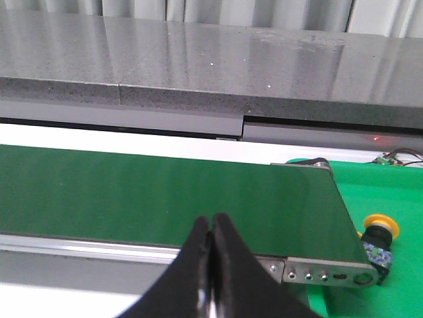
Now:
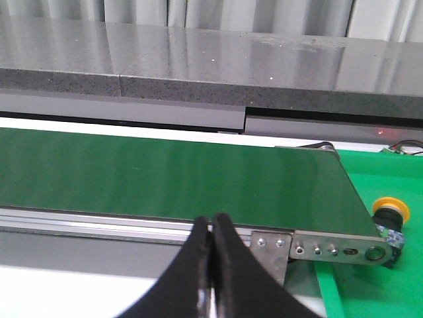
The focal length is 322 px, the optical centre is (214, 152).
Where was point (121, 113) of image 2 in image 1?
[121, 120]
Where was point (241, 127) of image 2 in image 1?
[239, 134]
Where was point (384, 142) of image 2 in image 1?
[380, 149]
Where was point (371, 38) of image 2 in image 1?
[371, 35]
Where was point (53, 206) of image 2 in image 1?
[59, 232]
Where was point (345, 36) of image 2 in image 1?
[345, 30]
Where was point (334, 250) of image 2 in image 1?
[324, 275]
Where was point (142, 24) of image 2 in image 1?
[141, 19]
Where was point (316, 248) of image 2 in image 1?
[308, 274]
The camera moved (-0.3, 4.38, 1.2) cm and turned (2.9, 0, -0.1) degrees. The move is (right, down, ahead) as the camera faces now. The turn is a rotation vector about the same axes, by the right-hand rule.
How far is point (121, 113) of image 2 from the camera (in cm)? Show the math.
In image 1: (121, 120)
Lens distortion: small
Without the rotation = (121, 120) rotated by (-2.9, 0, 0.1) degrees = (121, 136)
Disparity in y = 136 − 113 = 23 px
Pixels from centre = 136 − 152 = -16 px
Depth = (focal length × move down − pixels from centre × move ahead) / disparity = (322 × 4.38 − (-16) × 1.2) / 23 = (1410.36 − (-19.2)) / 23 = 1429.56 / 23 = 62.2 cm
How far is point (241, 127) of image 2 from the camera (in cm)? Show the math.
In image 1: (239, 134)
Lens distortion: small
Without the rotation = (239, 134) rotated by (-2.9, 0, 0.1) degrees = (239, 150)
Disparity in y = 150 − 127 = 23 px
Pixels from centre = 150 − 152 = -2 px
Depth = (focal length × move down − pixels from centre × move ahead) / disparity = (322 × 4.38 − (-2) × 1.2) / 23 = (1410.36 − (-2.4)) / 23 = 1412.76 / 23 = 61.4 cm
